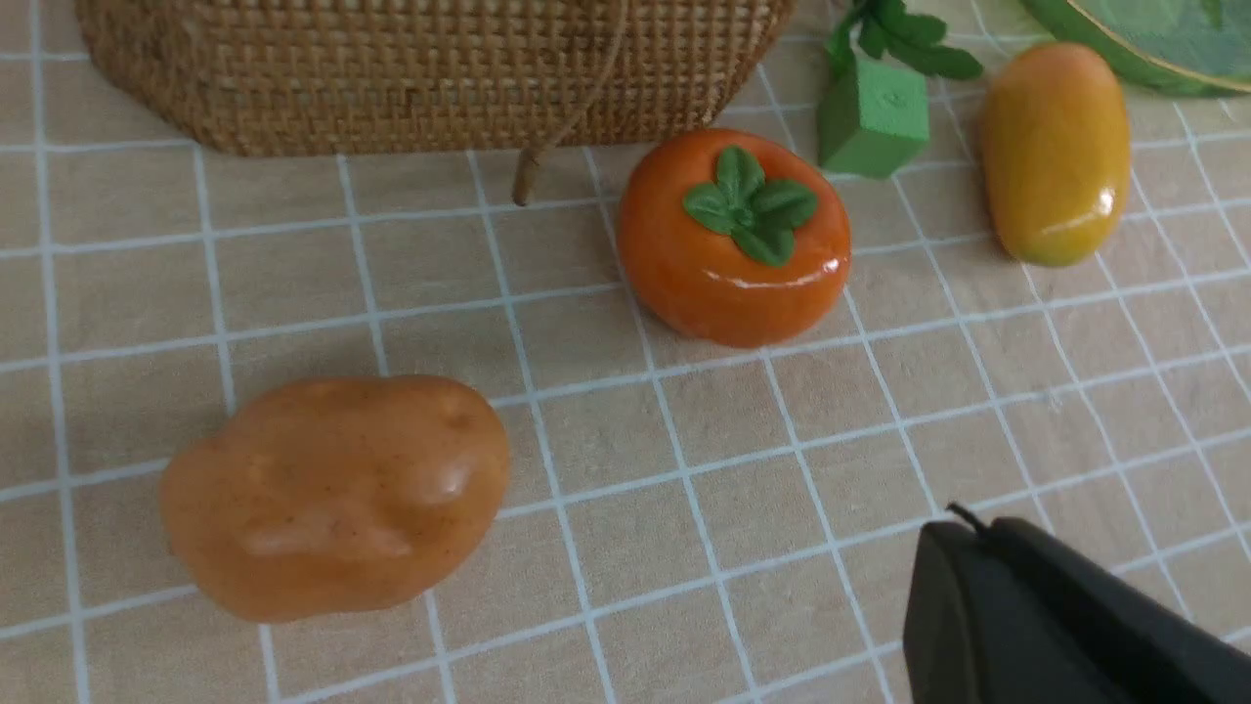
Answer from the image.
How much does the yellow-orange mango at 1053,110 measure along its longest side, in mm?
109 mm
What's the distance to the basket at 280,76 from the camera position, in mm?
282 mm
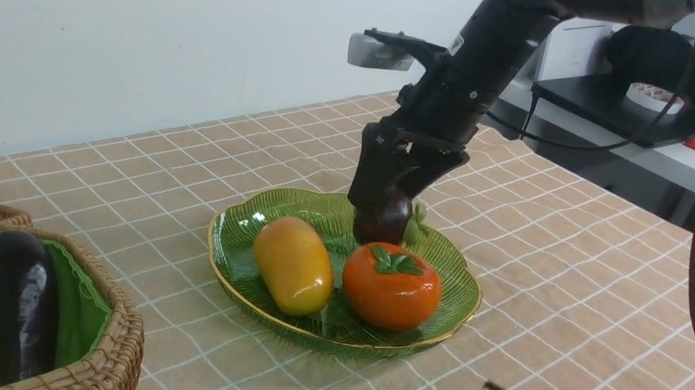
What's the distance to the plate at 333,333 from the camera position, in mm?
612 mm
